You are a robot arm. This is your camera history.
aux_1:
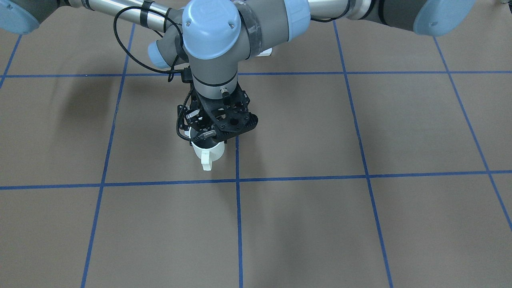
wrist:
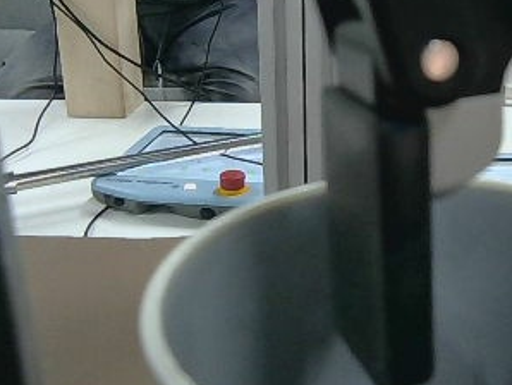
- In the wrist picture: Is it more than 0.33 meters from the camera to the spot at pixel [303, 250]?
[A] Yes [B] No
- [B]
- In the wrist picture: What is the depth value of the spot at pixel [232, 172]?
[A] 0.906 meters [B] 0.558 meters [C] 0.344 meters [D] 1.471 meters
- [A]
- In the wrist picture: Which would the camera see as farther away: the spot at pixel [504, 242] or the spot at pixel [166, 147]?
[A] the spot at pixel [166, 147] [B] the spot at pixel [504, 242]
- [A]
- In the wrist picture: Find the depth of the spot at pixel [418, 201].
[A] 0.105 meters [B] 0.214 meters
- [A]
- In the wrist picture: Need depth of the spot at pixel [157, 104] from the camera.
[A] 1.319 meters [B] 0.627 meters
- [A]
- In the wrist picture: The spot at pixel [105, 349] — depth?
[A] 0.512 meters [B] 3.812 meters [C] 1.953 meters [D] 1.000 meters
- [A]
